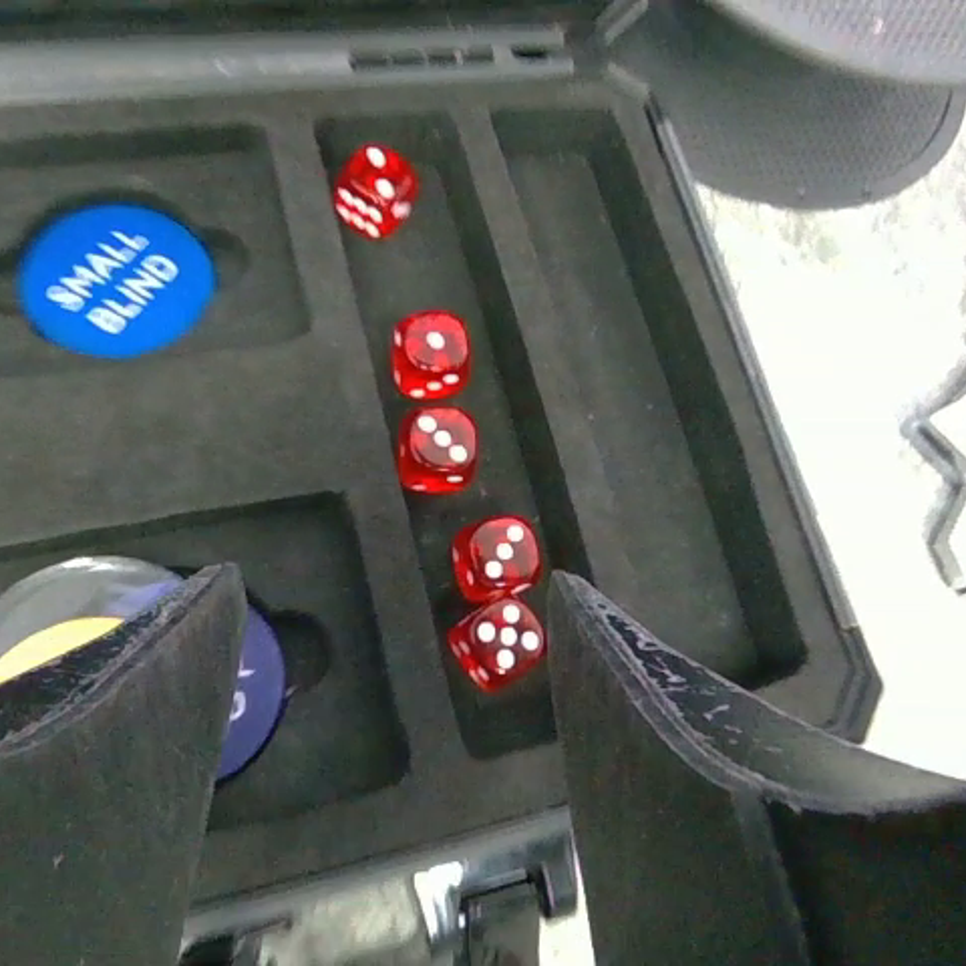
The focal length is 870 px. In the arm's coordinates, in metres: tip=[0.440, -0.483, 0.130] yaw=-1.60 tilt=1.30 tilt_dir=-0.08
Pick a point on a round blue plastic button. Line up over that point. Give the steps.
Round blue plastic button: at (113, 280)
Spot straight below the gripper: (357, 660)
Offset right in the picture ≈ -0.069 m
Offset up in the picture ≈ 0.097 m
Picture right, in the arm's axes = (cos(yaw), sin(yaw)) = (cos(-1.60), sin(-1.60)) = (-0.029, -1.000)
Picture up, in the arm's axes = (-sin(yaw), cos(yaw)) = (1.000, -0.029)
Move = offset right * picture right + offset up * picture up = -0.069 * (-0.029, -1.000) + 0.097 * (1.000, -0.029) = (0.099, 0.066) m
New position = tip + move = (0.440, -0.483) + (0.099, 0.066) = (0.539, -0.417) m
Length of the move = sqrt(0.099^2 + 0.066^2) = 0.119 m
Lined up to begin with (within 0.02 m)? 0.119 >= 0.02, so no
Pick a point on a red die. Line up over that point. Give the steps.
Red die: at (375, 182)
Spot straight below the gripper: (357, 660)
Offset right in the picture ≈ -0.002 m
Offset up in the picture ≈ 0.130 m
Picture right, in the arm's axes = (cos(yaw), sin(yaw)) = (cos(-1.60), sin(-1.60)) = (-0.029, -1.000)
Picture up, in the arm's axes = (-sin(yaw), cos(yaw)) = (1.000, -0.029)
Move = offset right * picture right + offset up * picture up = -0.002 * (-0.029, -1.000) + 0.130 * (1.000, -0.029) = (0.130, -0.002) m
New position = tip + move = (0.440, -0.483) + (0.130, -0.002) = (0.570, -0.485) m
Length of the move = sqrt(0.130^2 + (-0.002)^2) = 0.130 m
Lined up to begin with (within 0.02 m)? 0.130 >= 0.02, so no
